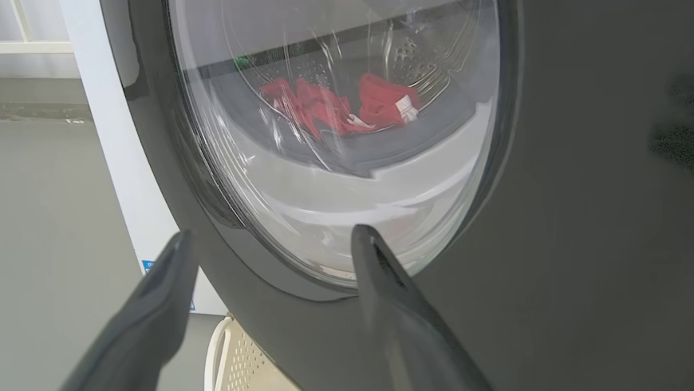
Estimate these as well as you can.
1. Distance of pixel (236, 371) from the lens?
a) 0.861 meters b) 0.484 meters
b)
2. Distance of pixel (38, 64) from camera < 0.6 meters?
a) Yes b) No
b)
